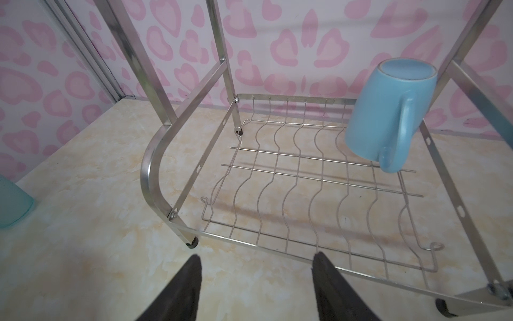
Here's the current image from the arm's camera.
Ignoring left-right and up-down, how far ahead of the fingers along the tool axis is the blue mug near 394,99?
14.7 cm
From the wrist camera view, is the dish rack near 280,231 on the gripper's left side?
no
Along the approach direction, how far must the gripper still advance to reach the dish rack near 280,231?
13.0 cm
